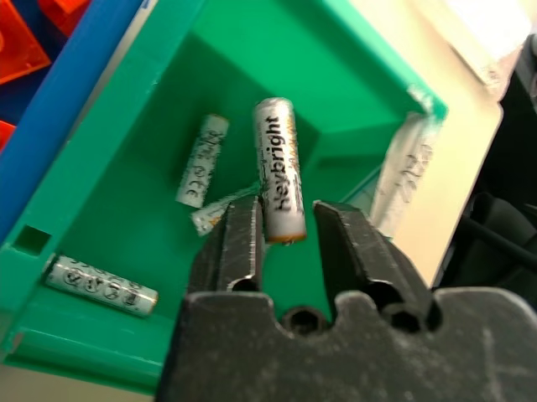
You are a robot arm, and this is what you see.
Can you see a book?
No

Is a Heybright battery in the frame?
Yes

